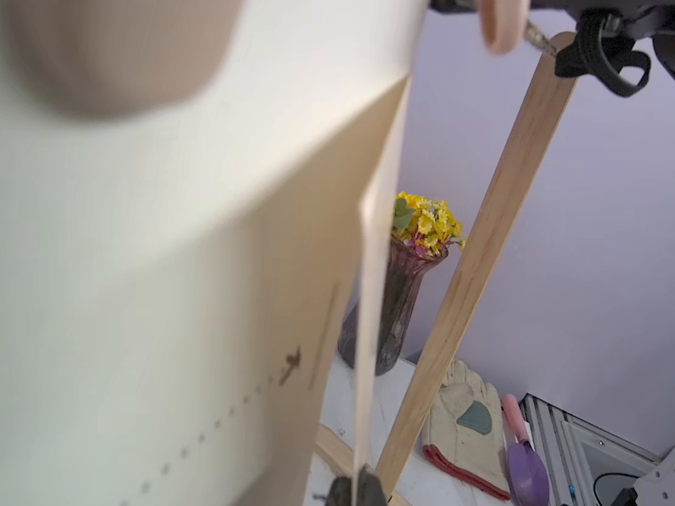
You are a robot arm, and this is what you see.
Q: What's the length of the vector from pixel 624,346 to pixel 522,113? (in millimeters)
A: I get 575mm.
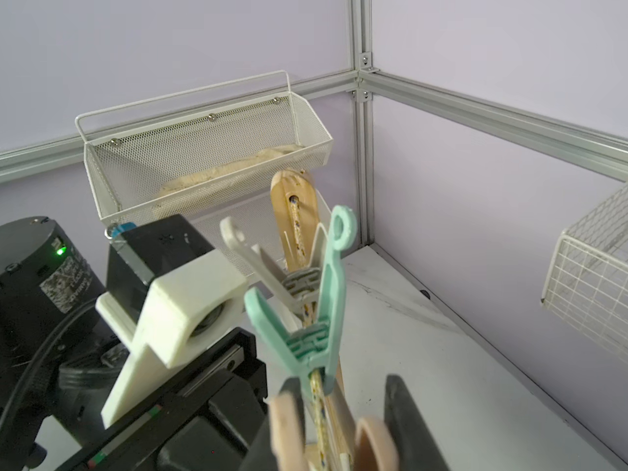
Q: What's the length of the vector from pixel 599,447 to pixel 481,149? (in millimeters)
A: I get 433mm.
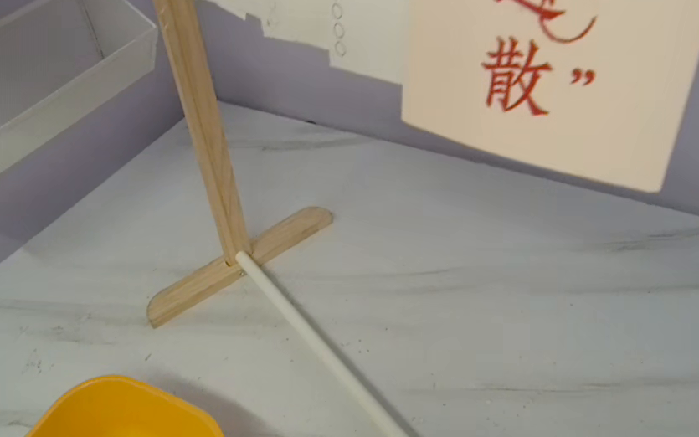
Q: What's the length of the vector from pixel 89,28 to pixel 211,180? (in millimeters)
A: I get 324mm.
